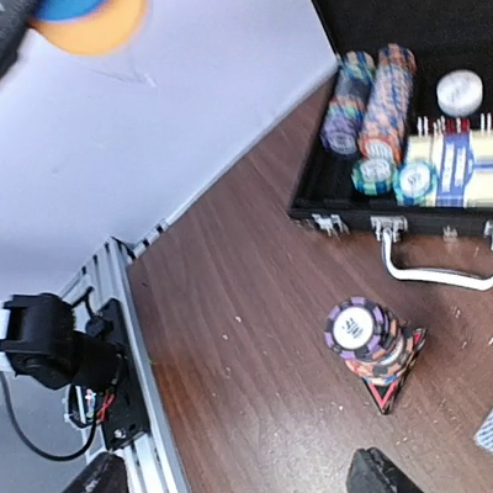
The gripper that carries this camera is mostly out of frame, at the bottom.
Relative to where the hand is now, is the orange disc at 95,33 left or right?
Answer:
left
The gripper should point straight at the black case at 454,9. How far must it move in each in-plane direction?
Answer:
right by 217 mm, up by 175 mm
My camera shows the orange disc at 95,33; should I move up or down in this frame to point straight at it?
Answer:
up
